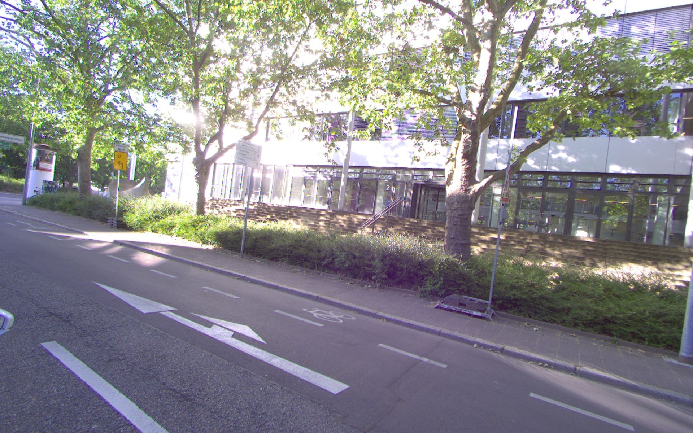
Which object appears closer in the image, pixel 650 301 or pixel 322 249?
pixel 650 301

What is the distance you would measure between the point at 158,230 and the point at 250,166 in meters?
5.62

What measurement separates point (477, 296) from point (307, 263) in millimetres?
4669

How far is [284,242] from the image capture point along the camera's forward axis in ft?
37.6

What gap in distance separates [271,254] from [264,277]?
221 cm

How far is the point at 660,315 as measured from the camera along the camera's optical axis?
21.5ft

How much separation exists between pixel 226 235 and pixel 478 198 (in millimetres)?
8201

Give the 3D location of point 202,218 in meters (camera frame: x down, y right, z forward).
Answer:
(-0.27, -5.59, 13.68)

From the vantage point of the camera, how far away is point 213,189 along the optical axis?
33023 millimetres

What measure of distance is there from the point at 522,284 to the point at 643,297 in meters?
2.26

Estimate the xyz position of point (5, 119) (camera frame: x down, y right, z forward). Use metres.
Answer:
(-10.88, -36.53, 37.94)

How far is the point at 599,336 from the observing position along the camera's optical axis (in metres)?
6.52

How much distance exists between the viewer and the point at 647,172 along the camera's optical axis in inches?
644

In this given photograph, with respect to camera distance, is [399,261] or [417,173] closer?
[399,261]

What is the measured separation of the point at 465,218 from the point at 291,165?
69.2 ft

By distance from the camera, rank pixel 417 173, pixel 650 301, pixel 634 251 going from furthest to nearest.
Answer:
pixel 417 173 → pixel 634 251 → pixel 650 301

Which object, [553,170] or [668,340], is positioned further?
[553,170]

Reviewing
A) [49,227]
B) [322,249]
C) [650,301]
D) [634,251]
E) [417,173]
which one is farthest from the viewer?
[417,173]

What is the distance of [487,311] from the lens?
7.16 m

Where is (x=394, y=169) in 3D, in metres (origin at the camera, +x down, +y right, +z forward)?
(-3.56, 3.06, 23.34)

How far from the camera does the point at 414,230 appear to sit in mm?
16762

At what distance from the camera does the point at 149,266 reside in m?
8.58

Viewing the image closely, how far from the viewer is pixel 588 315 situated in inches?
266
